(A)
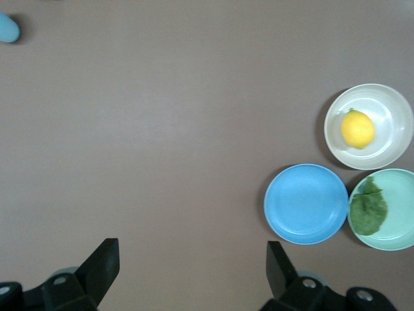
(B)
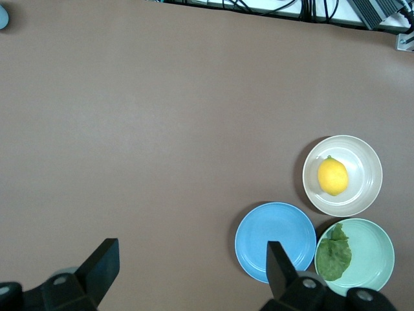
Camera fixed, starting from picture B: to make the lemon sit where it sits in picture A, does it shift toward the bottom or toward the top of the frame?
toward the top
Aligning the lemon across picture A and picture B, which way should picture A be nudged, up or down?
down
